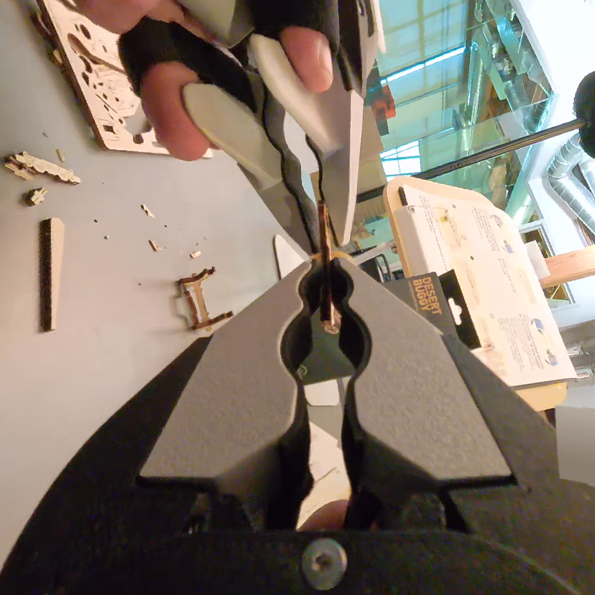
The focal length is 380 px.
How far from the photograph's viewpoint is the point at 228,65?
16.6 cm

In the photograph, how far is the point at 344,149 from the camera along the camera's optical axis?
0.514ft

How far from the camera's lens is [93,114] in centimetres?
22.2

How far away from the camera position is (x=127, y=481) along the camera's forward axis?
0.065 metres

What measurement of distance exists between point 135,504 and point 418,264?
0.433 metres

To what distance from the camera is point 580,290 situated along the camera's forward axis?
3.698 metres

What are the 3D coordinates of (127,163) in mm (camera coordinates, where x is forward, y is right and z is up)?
(250, -105, 84)

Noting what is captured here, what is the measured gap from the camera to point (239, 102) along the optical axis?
164 mm

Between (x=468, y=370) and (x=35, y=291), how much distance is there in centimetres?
16.8

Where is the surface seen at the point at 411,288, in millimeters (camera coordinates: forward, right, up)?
(410, 127, 10)

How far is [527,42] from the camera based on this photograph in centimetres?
387.5

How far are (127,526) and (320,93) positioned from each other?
155mm

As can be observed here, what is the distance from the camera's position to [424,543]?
50 millimetres

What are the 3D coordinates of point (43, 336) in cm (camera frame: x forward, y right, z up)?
(16.4, -10.1, -1.6)

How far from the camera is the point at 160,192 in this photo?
278 mm
